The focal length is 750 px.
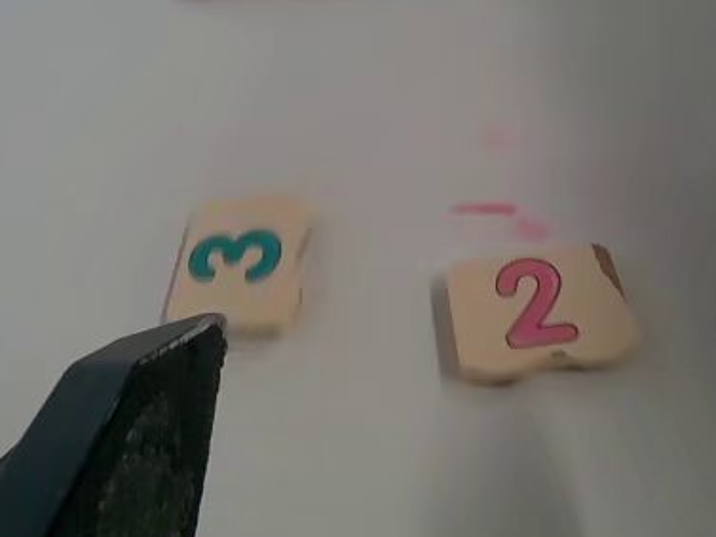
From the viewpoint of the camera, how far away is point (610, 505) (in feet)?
0.459

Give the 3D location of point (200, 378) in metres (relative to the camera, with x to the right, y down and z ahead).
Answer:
(-0.019, 0.014, 0.094)

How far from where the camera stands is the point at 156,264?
0.643 ft

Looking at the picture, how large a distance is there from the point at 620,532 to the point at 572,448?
0.73 inches

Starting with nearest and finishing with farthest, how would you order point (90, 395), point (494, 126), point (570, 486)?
point (90, 395) < point (570, 486) < point (494, 126)

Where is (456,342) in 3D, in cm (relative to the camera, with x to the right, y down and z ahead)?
(2.2, 1.6, 16.3)

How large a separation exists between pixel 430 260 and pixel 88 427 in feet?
0.403

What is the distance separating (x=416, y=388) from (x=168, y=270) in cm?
7.3

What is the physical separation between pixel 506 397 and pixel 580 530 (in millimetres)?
31

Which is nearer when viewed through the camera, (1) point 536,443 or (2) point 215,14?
(1) point 536,443

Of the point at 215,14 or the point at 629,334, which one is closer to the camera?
the point at 629,334

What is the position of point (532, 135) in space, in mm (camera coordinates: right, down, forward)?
(47, -36, 198)

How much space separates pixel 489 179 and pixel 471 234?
0.018 meters

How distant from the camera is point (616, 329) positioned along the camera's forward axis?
15.7 centimetres

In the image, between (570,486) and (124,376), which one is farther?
(570,486)

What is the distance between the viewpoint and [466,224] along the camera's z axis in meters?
0.186

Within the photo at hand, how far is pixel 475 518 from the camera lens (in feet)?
0.471

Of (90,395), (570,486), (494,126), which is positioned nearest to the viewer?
(90,395)

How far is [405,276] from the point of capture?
181 millimetres

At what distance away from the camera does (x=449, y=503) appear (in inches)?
5.77

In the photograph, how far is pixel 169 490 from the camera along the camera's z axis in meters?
0.082

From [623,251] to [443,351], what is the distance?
0.050 meters

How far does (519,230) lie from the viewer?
182 millimetres
